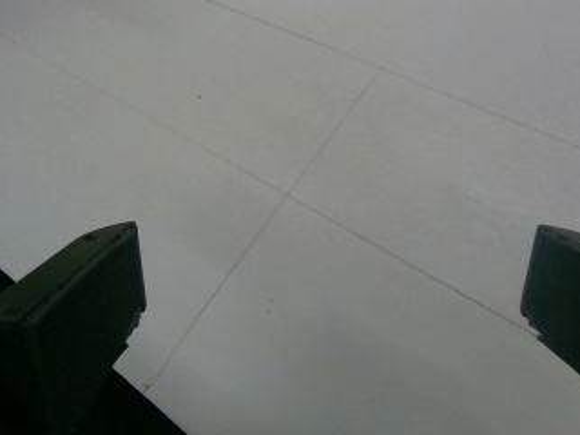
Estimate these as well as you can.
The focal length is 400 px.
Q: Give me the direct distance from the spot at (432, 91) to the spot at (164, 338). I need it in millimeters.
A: approximately 183 mm
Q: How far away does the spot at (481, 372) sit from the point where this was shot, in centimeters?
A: approximately 15.4 cm
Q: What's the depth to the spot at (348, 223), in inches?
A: approximately 7.3 in
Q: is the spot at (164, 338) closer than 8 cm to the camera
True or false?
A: false
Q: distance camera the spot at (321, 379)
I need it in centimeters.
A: approximately 16.1 cm
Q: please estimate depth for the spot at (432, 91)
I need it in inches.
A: approximately 8.2 in
